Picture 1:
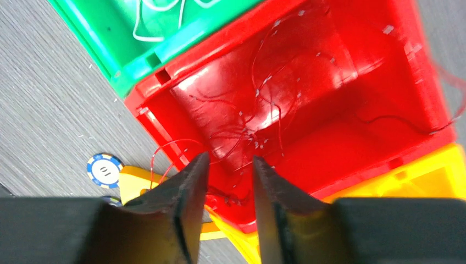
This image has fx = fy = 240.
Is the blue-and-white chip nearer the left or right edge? Left.
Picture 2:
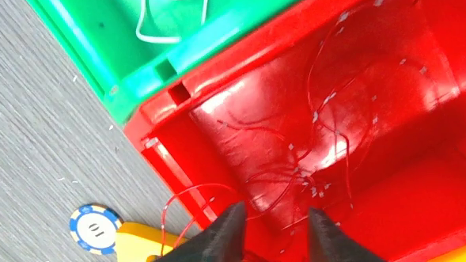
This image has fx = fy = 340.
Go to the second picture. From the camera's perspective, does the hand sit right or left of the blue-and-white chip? Right.
